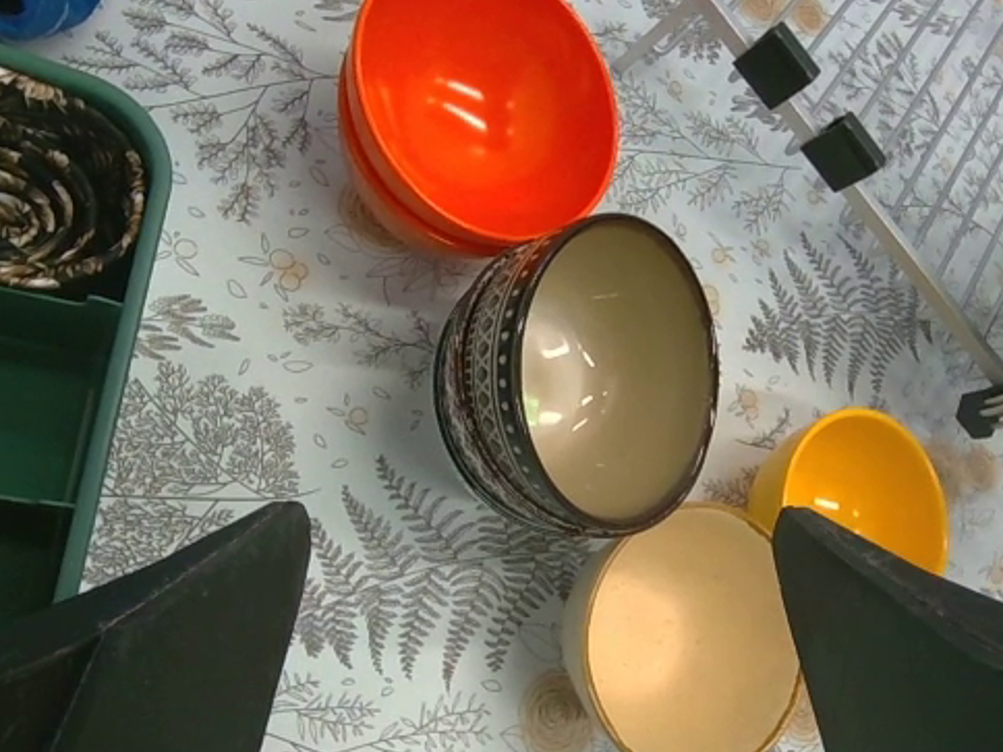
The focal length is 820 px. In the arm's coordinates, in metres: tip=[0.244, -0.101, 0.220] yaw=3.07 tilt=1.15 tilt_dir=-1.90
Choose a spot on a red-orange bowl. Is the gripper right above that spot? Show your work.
Red-orange bowl: pixel (481, 98)
Spot straight below the gripper: (302, 560)
Offset right in the picture ≈ 0.046 m
Offset up in the picture ≈ 0.183 m
Picture right, in the arm's axes = (cos(yaw), sin(yaw)) = (cos(3.07), sin(3.07)) = (-0.997, 0.072)
Picture up, in the arm's axes = (-sin(yaw), cos(yaw)) = (-0.072, -0.997)
Move = offset right · picture right + offset up · picture up = 0.046 · (-0.997, 0.072) + 0.183 · (-0.072, -0.997) = (-0.059, -0.179) m
Target = tip + move = (0.244, -0.101) + (-0.059, -0.179) = (0.185, -0.280) m
Length of the move = √((-0.059)² + (-0.179)²) = 0.188 m
Lined up (within 0.02 m)? 0.188 ≥ 0.02, so no
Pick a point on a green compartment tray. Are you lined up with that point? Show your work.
Green compartment tray: pixel (5, 398)
Spot straight below the gripper: (302, 560)
Offset right in the picture ≈ -0.106 m
Offset up in the picture ≈ 0.054 m
Picture right, in the arm's axes = (cos(yaw), sin(yaw)) = (cos(3.07), sin(3.07)) = (-0.997, 0.072)
Picture up, in the arm's axes = (-sin(yaw), cos(yaw)) = (-0.072, -0.997)
Move = offset right · picture right + offset up · picture up = -0.106 · (-0.997, 0.072) + 0.054 · (-0.072, -0.997) = (0.102, -0.061) m
Target = tip + move = (0.244, -0.101) + (0.102, -0.061) = (0.346, -0.162) m
Length of the move = √(0.102² + (-0.061)²) = 0.119 m
Lined up (within 0.02 m)? 0.119 ≥ 0.02, so no
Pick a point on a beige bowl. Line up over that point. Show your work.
Beige bowl: pixel (689, 637)
Spot straight below the gripper: (302, 560)
Offset right in the picture ≈ 0.176 m
Offset up in the picture ≈ -0.033 m
Picture right, in the arm's axes = (cos(yaw), sin(yaw)) = (cos(3.07), sin(3.07)) = (-0.997, 0.072)
Picture up, in the arm's axes = (-sin(yaw), cos(yaw)) = (-0.072, -0.997)
Move = offset right · picture right + offset up · picture up = 0.176 · (-0.997, 0.072) + (-0.033) · (-0.072, -0.997) = (-0.173, 0.046) m
Target = tip + move = (0.244, -0.101) + (-0.173, 0.046) = (0.071, -0.055) m
Length of the move = √((-0.173)² + 0.046²) = 0.179 m
Already lined up (within 0.02 m)? 0.179 ≥ 0.02, so no
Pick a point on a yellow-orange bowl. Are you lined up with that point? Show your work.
Yellow-orange bowl: pixel (865, 481)
Spot straight below the gripper: (302, 560)
Offset right in the picture ≈ 0.275 m
Offset up in the picture ≈ 0.045 m
Picture right, in the arm's axes = (cos(yaw), sin(yaw)) = (cos(3.07), sin(3.07)) = (-0.997, 0.072)
Picture up, in the arm's axes = (-sin(yaw), cos(yaw)) = (-0.072, -0.997)
Move = offset right · picture right + offset up · picture up = 0.275 · (-0.997, 0.072) + 0.045 · (-0.072, -0.997) = (-0.277, -0.025) m
Target = tip + move = (0.244, -0.101) + (-0.277, -0.025) = (-0.033, -0.126) m
Length of the move = √((-0.277)² + (-0.025)²) = 0.278 m
Lined up (within 0.02 m)? 0.278 ≥ 0.02, so no
